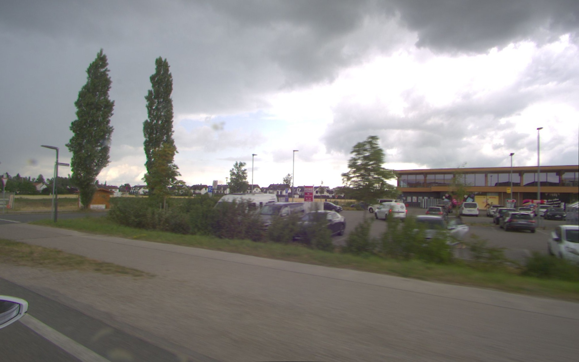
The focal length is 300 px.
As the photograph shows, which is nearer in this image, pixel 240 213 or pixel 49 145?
pixel 240 213

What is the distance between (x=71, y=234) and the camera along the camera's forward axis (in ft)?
39.2

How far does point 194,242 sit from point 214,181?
23.3 metres

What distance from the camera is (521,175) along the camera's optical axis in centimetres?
5815

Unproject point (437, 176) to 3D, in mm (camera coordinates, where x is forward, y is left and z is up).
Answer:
(65976, -32788, 2270)

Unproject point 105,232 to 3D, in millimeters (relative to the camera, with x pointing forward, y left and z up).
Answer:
(12629, 7852, -1881)

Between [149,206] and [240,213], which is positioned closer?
[240,213]

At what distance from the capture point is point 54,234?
11.9 meters

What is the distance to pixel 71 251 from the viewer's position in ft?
26.7

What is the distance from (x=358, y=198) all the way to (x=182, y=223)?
30.3 ft

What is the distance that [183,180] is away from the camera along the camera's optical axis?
63.3ft

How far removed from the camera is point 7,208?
94.0 ft

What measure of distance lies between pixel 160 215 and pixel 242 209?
18.7 ft

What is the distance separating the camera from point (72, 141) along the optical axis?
28.2 m

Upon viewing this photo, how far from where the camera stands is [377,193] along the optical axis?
1185cm

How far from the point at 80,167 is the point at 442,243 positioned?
104 feet

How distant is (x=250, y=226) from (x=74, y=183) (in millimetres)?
23731

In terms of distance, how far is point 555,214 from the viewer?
3472cm

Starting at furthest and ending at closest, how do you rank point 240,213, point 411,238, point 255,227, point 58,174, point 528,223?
point 528,223
point 58,174
point 255,227
point 240,213
point 411,238

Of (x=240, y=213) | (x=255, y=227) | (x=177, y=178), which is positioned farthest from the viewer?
(x=177, y=178)

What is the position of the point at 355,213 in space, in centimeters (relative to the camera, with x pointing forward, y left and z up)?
(4011, -894, -354)

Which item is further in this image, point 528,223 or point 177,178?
point 528,223

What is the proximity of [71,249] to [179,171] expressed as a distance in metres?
11.1
